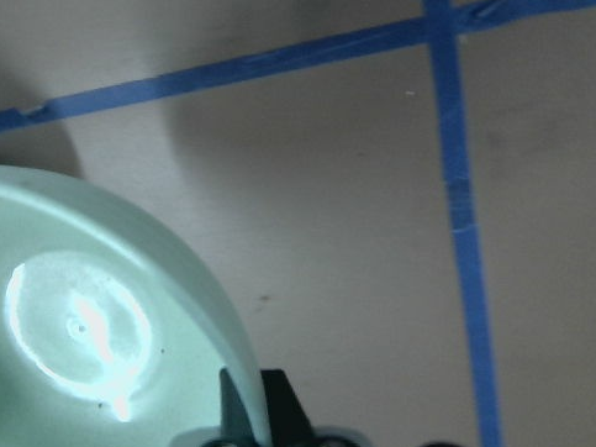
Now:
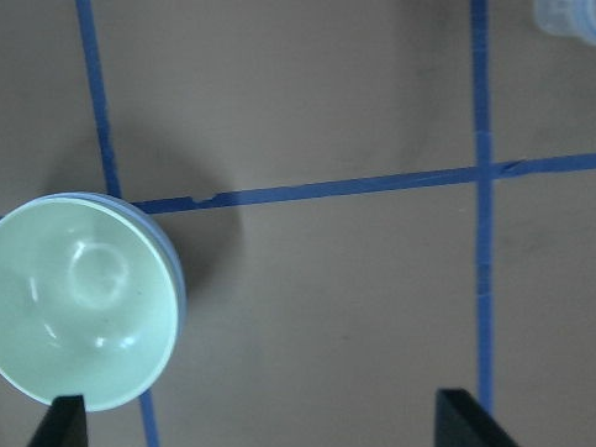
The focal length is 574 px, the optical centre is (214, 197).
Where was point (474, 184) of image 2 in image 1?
[426, 46]
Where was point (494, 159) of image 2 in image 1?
[454, 0]
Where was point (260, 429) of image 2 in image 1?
hidden
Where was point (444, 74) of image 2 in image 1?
out of view
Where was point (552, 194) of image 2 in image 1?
[565, 50]
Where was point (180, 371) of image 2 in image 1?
hidden
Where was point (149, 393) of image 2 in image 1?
hidden
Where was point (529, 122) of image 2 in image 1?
out of view
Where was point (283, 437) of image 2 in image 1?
hidden
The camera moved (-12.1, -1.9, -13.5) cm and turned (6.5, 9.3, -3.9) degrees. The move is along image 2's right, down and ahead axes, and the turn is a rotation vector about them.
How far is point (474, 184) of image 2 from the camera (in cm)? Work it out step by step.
Match in image 1: (426, 46)
Lens distortion: small
With the camera's turn undone = (426, 46) rotated by (-6.5, -9.3, 3.9) degrees = (329, 130)
Parallax in x = 329 - 474 = -145 px
Pixels from centre = 329 - 214 = 115 px
Depth = (focal length · move right - pixels from centre · move ahead) / parallax = (574 · (-12.1) - 115 · (-13.5)) / (-145) = (-6945.4 - (-1552.5)) / (-145) = -5392.9 / (-145) = 37.2 cm
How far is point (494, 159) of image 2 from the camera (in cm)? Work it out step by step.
Match in image 1: (454, 0)
Lens distortion: small
With the camera's turn undone = (454, 0) rotated by (-6.5, -9.3, 3.9) degrees = (355, 91)
Parallax in x = 355 - 494 = -139 px
Pixels from centre = 355 - 214 = 141 px
Depth = (focal length · move right - pixels from centre · move ahead) / parallax = (574 · (-12.1) - 141 · (-13.5)) / (-139) = (-6945.4 - (-1903.5)) / (-139) = -5041.9 / (-139) = 36.3 cm
